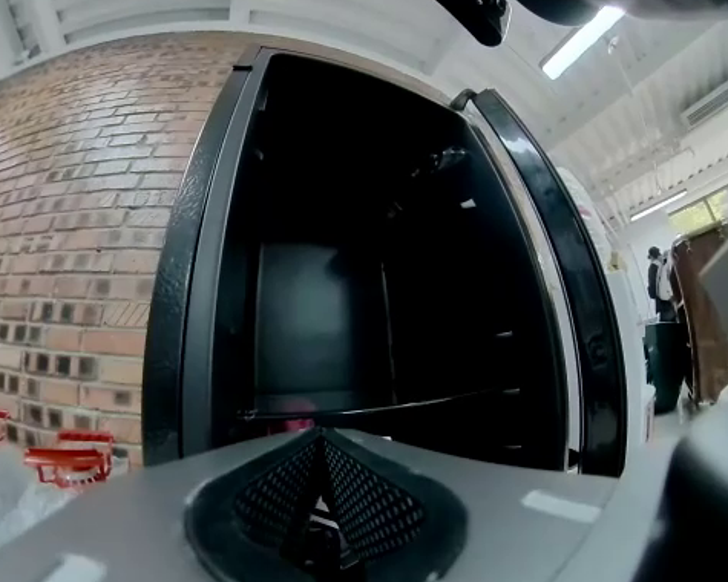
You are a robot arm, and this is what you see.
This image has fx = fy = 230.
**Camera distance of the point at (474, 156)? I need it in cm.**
33.8 centimeters

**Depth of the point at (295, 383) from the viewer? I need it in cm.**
38.3 centimeters

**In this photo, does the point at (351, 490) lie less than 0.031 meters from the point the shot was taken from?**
No

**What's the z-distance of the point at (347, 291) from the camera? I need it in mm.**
493 millimeters

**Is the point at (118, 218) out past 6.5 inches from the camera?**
Yes

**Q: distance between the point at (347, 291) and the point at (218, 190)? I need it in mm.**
383 millimeters

